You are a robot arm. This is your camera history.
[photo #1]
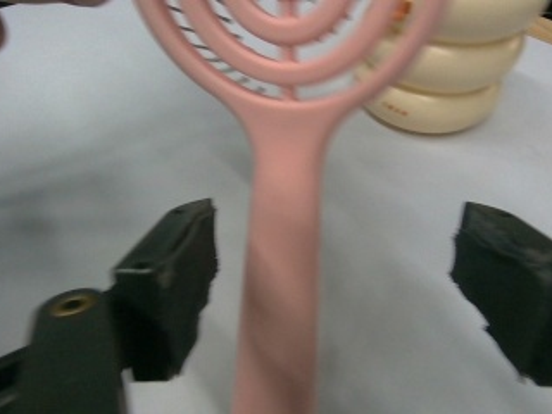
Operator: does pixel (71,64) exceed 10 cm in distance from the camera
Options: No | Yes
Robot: Yes
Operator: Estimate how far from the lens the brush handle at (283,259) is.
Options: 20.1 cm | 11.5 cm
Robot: 11.5 cm
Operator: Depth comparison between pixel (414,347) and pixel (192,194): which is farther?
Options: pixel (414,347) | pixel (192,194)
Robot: pixel (192,194)
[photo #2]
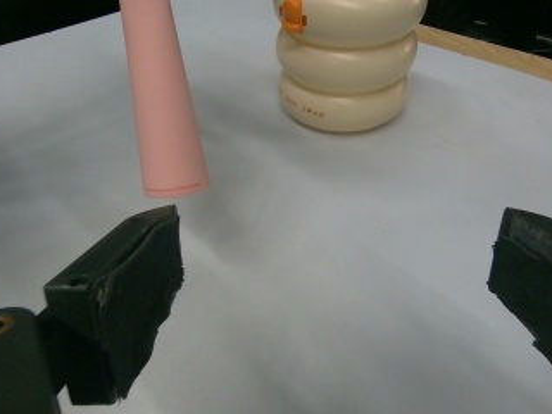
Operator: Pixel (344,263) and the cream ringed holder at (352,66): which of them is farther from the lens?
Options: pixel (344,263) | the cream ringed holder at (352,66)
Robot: the cream ringed holder at (352,66)
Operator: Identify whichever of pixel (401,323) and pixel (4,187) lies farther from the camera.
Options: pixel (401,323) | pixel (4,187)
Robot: pixel (4,187)
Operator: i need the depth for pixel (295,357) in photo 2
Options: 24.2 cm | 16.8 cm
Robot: 16.8 cm
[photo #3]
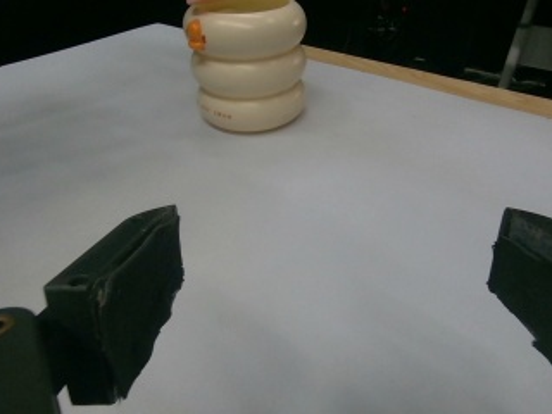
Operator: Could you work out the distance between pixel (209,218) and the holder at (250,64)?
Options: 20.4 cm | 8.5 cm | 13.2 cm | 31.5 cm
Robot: 13.2 cm
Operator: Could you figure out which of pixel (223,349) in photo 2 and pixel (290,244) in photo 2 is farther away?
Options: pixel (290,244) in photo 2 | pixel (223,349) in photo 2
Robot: pixel (290,244) in photo 2
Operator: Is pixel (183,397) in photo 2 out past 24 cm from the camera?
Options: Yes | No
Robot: No
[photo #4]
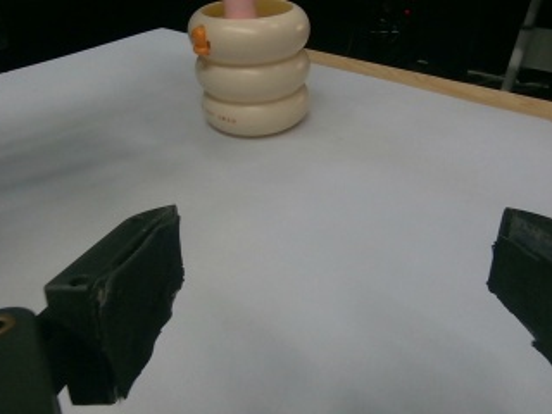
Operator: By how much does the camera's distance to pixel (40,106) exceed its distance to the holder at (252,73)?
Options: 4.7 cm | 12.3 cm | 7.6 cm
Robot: 12.3 cm
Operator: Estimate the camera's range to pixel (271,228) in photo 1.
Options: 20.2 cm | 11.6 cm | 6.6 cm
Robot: 11.6 cm
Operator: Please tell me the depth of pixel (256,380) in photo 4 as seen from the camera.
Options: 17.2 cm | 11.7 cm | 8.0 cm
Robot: 17.2 cm
